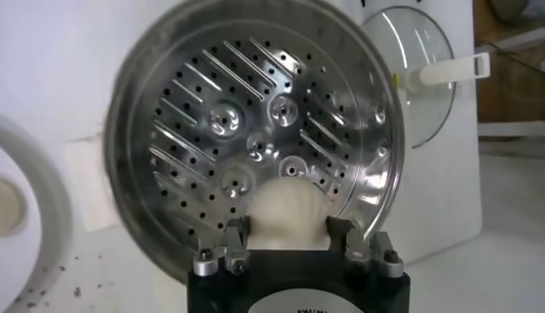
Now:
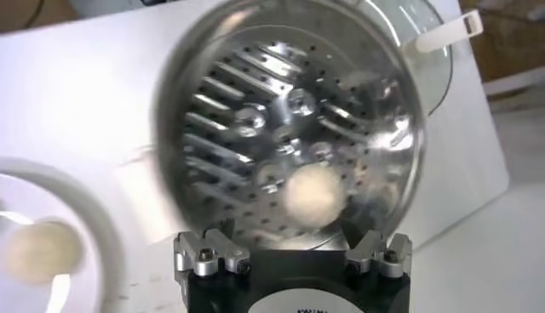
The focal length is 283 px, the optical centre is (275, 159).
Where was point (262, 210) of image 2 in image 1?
[220, 214]
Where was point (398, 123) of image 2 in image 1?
[379, 152]
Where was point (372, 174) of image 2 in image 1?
[342, 199]
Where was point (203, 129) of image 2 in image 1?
[173, 118]
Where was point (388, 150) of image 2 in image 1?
[364, 177]
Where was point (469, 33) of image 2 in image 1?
[476, 75]
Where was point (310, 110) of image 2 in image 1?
[292, 121]
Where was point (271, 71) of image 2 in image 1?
[259, 72]
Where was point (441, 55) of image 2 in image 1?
[445, 88]
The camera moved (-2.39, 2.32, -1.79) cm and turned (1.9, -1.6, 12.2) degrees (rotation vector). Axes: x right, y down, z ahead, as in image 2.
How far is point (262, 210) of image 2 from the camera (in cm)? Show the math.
Match in image 1: (220, 214)
Lens distortion: small
Corrected for the turn = (220, 214) rotated by (-1.9, 1.6, -12.2) degrees = (242, 233)
Parallax in y = 233 - 210 = 23 px
Pixels from centre = 233 - 159 = 74 px
Depth = (focal length * move down - pixels from centre * move ahead) / parallax = (283 * 2.32 - 74 * (-1.79)) / 23 = (656.56 - (-132.46)) / 23 = 789.02 / 23 = 34.3 cm
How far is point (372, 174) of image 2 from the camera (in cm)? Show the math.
Match in image 1: (342, 199)
Lens distortion: small
Corrected for the turn = (342, 199) rotated by (-1.9, 1.6, -12.2) degrees = (359, 193)
Parallax in y = 193 - 174 = 19 px
Pixels from centre = 193 - 159 = 34 px
Depth = (focal length * move down - pixels from centre * move ahead) / parallax = (283 * 2.32 - 34 * (-1.79)) / 19 = (656.56 - (-60.86)) / 19 = 717.42 / 19 = 37.8 cm
